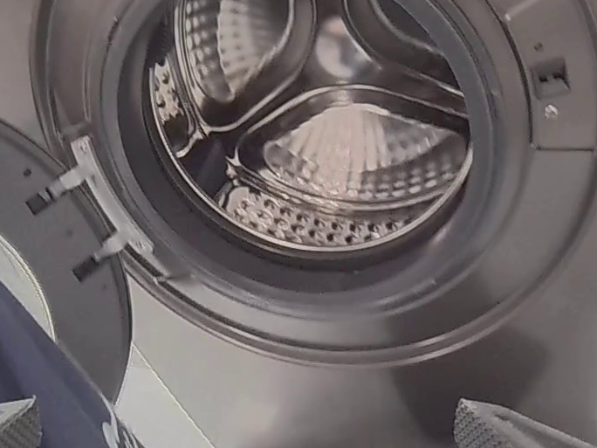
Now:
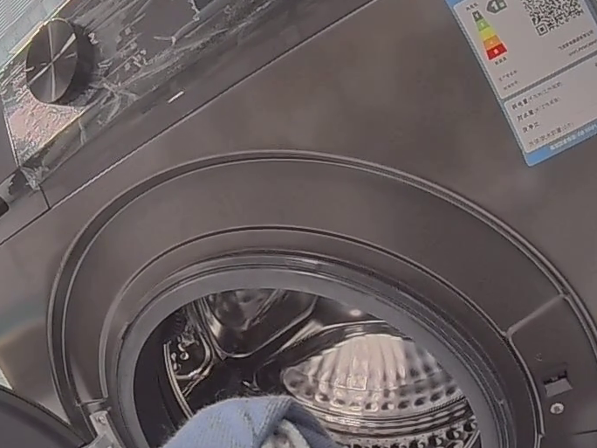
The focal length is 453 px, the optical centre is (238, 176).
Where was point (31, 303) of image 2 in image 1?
[15, 19]
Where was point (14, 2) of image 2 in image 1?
out of view
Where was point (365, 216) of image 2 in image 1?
out of view
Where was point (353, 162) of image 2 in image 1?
out of view
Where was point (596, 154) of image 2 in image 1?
out of view
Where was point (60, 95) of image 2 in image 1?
out of view
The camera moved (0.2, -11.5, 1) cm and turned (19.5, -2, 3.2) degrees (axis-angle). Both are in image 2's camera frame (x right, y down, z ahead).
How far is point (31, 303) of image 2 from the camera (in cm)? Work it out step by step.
In image 1: (15, 19)
Lens distortion: too large to triangulate
Depth by eye ~ 39.0 cm
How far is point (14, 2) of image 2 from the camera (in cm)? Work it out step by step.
In image 1: out of view, so can't triangulate
Depth by eye ~ 134.5 cm
